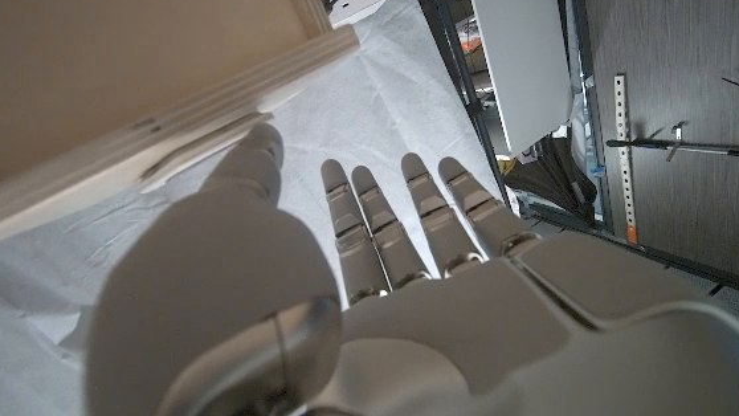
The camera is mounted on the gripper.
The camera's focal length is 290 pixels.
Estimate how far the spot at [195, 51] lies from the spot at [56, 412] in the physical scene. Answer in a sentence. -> I get 0.719 m.
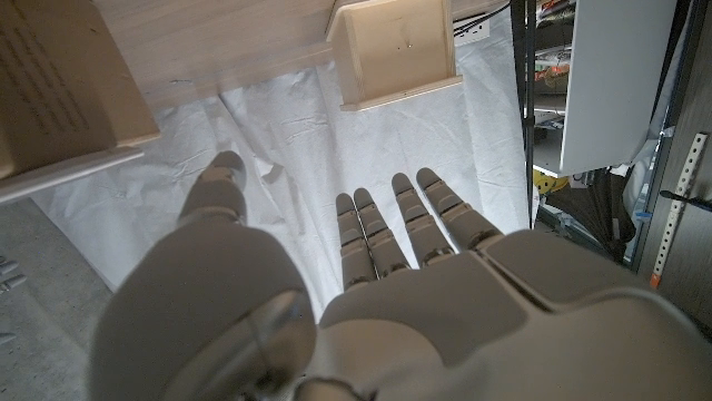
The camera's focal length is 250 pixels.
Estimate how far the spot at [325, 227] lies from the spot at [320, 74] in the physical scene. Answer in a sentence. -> I get 0.448 m.
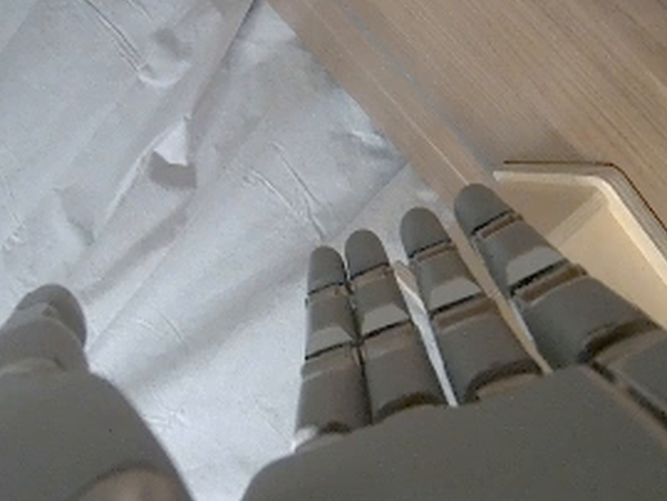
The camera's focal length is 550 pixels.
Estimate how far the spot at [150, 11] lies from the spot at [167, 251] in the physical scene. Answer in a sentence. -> I get 0.319 m.
